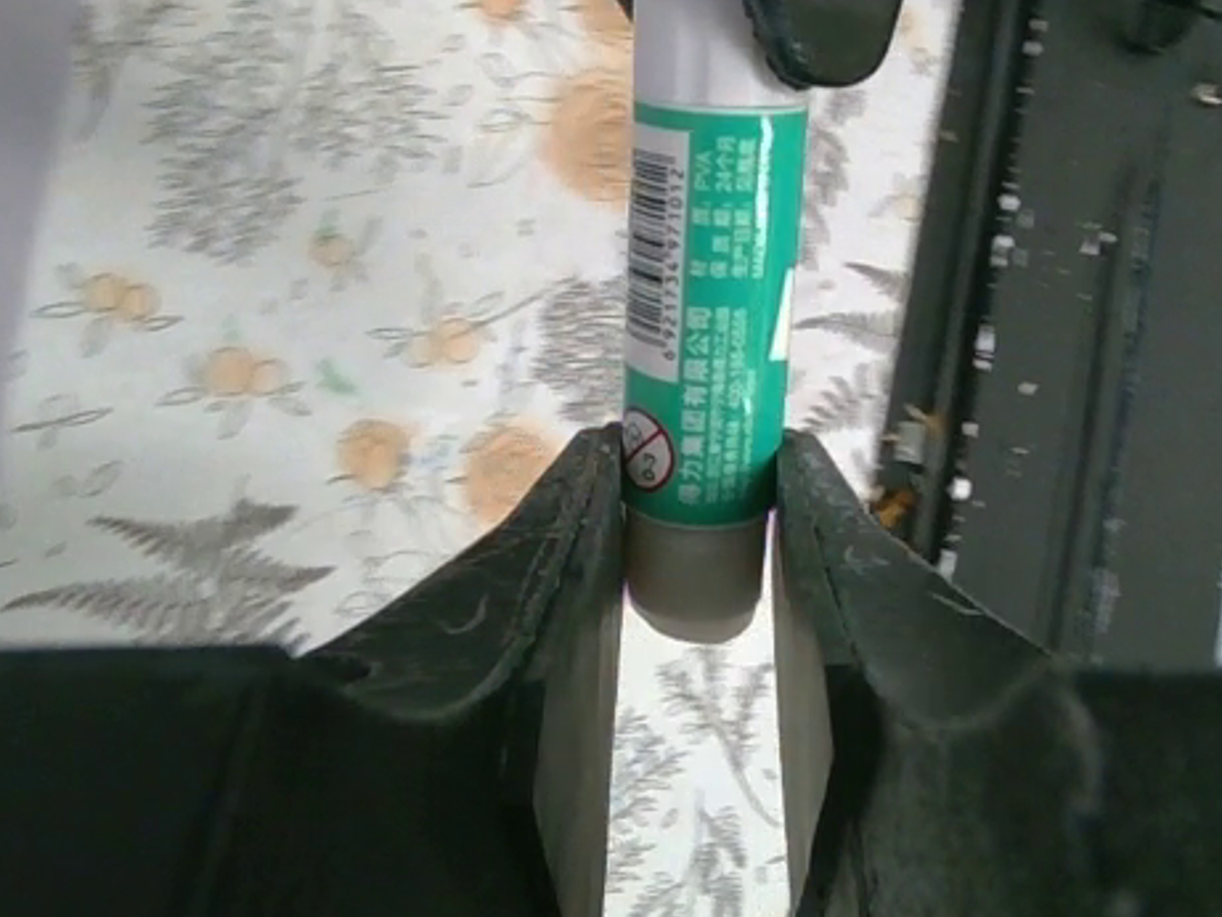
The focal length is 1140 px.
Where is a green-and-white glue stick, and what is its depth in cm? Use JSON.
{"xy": [714, 104], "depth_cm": 11.7}
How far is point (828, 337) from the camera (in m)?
0.370
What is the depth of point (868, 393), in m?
0.374
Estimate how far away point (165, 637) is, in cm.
29.6
